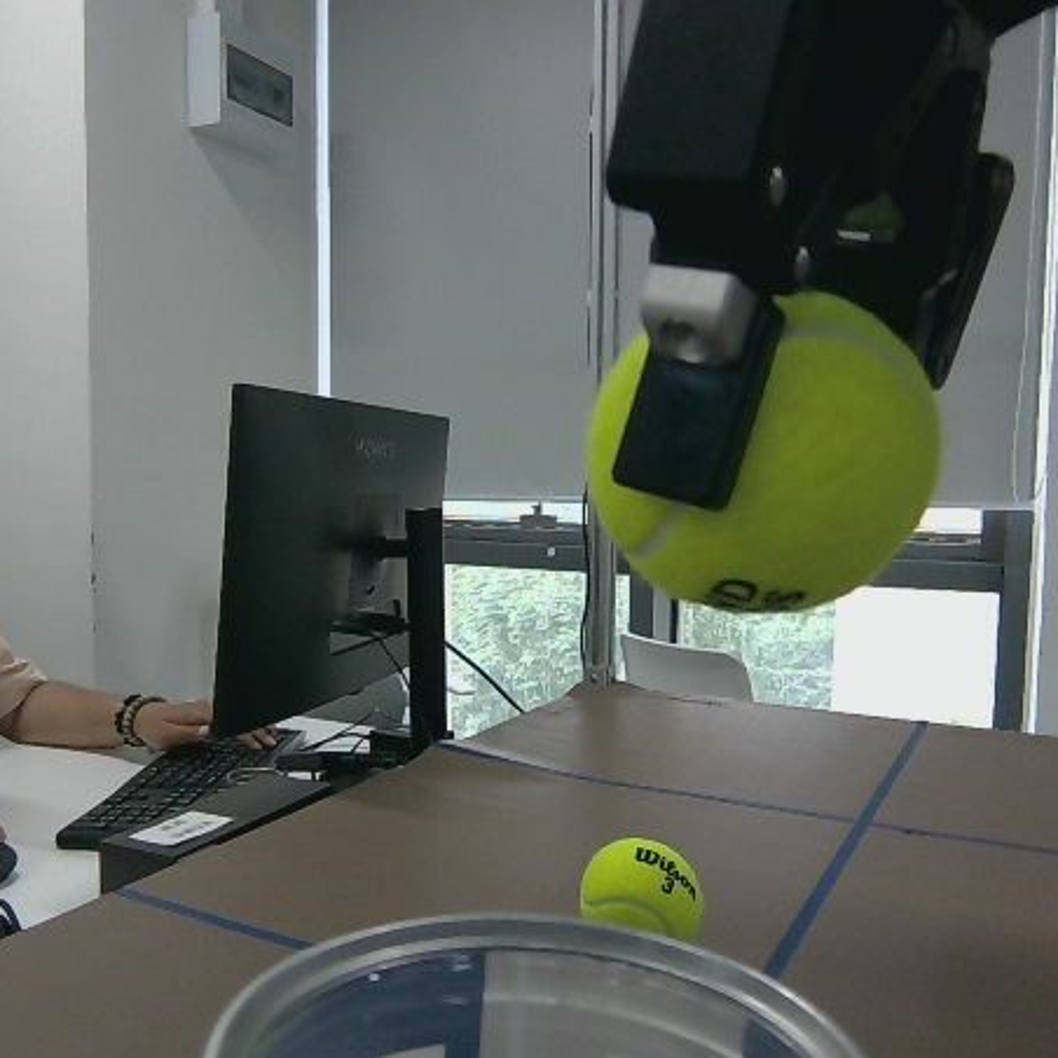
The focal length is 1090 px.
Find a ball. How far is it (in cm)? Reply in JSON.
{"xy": [637, 883], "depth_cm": 59.3}
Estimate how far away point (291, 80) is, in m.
2.644
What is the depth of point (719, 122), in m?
0.159
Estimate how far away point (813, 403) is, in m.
0.191
